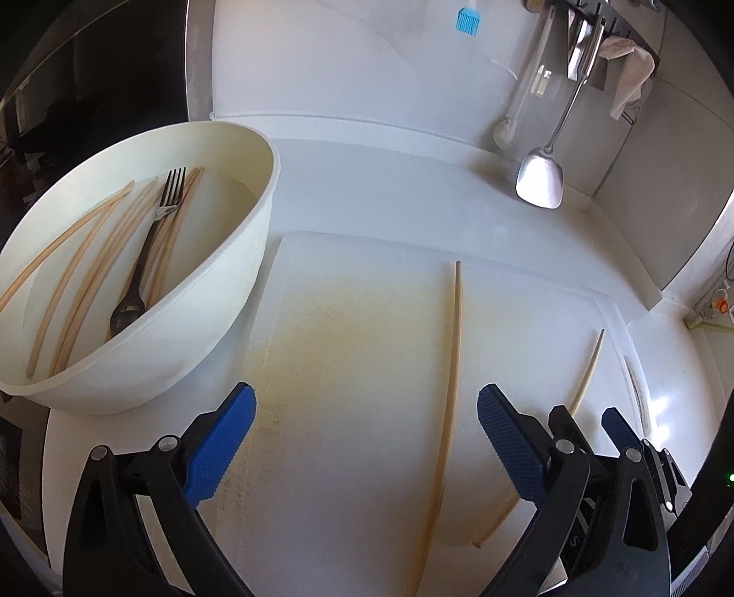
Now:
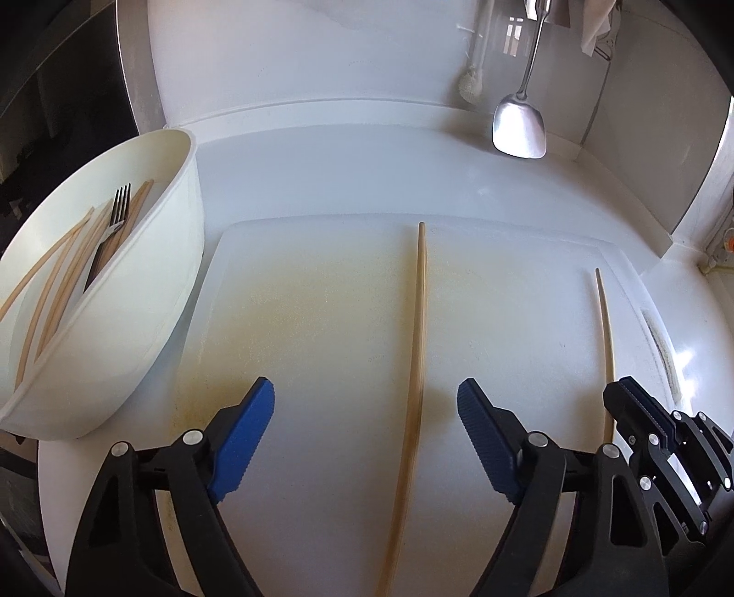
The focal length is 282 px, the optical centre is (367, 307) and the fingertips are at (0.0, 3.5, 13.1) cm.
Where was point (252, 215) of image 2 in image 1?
[308, 226]
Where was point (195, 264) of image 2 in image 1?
[258, 263]
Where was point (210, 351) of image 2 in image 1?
[275, 350]
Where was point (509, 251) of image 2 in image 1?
[523, 295]
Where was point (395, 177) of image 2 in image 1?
[433, 213]
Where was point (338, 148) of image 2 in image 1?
[381, 174]
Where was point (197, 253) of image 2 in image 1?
[261, 254]
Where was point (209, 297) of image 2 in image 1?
[275, 299]
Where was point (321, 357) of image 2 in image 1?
[372, 370]
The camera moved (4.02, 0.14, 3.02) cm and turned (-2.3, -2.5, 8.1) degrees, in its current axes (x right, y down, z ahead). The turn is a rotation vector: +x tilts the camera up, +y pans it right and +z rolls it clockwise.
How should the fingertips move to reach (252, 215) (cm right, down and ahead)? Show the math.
Same point in image 1: (308, 226)
Lens distortion: too large to triangulate
Depth ≈ 20.6 cm
Right of the camera ≈ -9.3 cm
Down from the camera ≈ -7.4 cm
Offset = (right, down, depth) - fingertips = (-9.3, -7.4, 20.6) - (0.0, 3.5, 13.1) = (-9.3, -10.9, 7.5) cm
Would closing now pinch that exact spot? no
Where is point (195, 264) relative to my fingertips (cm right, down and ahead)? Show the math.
Same point in image 1: (258, 263)
Lens distortion: too large to triangulate
Depth ≈ 15.5 cm
Right of the camera ≈ -11.0 cm
Down from the camera ≈ -2.7 cm
Offset = (right, down, depth) - fingertips = (-11.0, -2.7, 15.5) - (0.0, 3.5, 13.1) = (-11.0, -6.2, 2.4) cm
Would closing now pinch that exact spot? no
